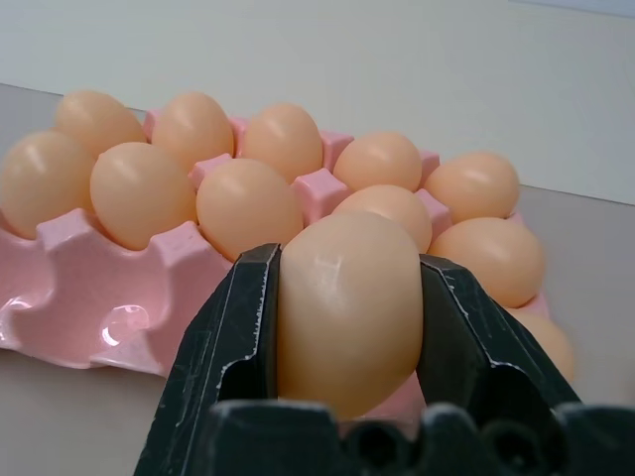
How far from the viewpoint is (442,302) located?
7.6cm

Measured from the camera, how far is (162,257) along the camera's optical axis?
140 millimetres

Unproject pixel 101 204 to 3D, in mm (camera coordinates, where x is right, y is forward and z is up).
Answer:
(-82, 151, 13)

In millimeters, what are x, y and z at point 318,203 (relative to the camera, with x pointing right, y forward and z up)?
(3, 166, 14)

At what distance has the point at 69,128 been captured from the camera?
0.18 meters

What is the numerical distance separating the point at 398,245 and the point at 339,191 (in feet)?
0.28

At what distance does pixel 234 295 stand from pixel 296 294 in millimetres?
15

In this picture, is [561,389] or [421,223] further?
[421,223]

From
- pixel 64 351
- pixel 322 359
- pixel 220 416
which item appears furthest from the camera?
pixel 64 351

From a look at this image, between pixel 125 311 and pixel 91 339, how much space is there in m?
0.01

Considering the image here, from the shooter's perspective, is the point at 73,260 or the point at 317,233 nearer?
the point at 317,233

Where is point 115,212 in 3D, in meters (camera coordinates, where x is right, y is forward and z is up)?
(-0.075, 0.149, 0.009)

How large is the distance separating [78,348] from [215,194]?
0.07 m

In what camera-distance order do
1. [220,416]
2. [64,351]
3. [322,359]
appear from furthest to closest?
[64,351], [322,359], [220,416]

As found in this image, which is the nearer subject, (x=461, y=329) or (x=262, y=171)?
(x=461, y=329)

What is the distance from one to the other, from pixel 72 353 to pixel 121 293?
0.03 metres

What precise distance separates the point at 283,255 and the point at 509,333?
49mm

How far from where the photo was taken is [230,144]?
0.20 m

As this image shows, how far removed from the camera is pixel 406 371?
8.4 cm

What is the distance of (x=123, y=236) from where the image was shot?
151mm

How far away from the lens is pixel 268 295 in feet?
0.24

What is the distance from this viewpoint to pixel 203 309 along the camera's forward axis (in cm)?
7.0

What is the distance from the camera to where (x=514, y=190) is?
18.2 centimetres
